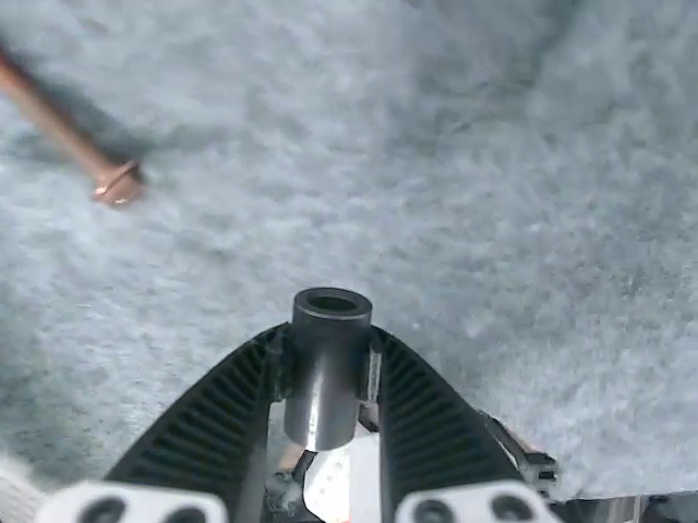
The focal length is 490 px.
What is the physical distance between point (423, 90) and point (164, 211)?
106 mm

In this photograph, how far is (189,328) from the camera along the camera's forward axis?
0.708ft

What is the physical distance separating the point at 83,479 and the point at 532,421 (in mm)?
240

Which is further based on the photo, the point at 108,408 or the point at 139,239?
the point at 108,408

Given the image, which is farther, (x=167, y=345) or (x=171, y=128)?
(x=167, y=345)

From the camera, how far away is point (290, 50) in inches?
6.33

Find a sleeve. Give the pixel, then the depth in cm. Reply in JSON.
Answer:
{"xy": [326, 365], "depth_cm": 11.4}

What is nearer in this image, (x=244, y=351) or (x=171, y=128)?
(x=244, y=351)

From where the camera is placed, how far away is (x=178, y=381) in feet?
0.763

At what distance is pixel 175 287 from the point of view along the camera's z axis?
0.672ft

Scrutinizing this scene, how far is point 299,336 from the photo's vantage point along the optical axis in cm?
11.5

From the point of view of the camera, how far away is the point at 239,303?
0.687 feet

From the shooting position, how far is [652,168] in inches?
7.04

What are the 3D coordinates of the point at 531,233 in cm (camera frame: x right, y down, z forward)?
(6.7, -1.1, 19.2)

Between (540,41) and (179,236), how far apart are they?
147 mm

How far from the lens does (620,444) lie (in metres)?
0.252

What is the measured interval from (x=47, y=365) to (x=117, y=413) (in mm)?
40

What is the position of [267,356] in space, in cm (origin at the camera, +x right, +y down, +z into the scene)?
(-2.1, 2.2, 11.2)
